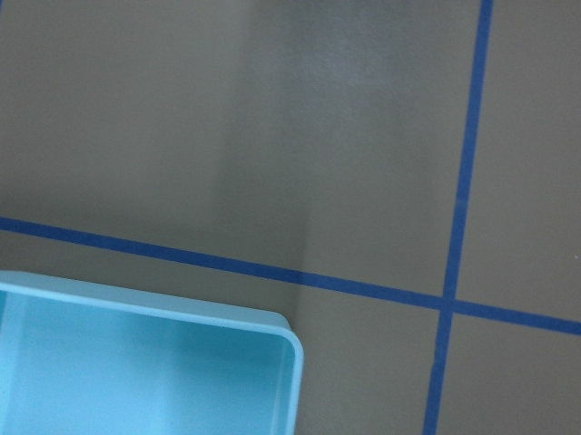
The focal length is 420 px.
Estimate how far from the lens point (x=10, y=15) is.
0.353 m
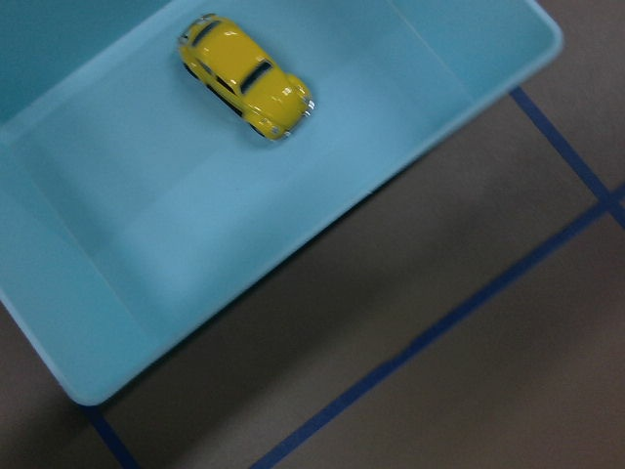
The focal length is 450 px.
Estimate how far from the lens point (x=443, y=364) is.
0.348 m
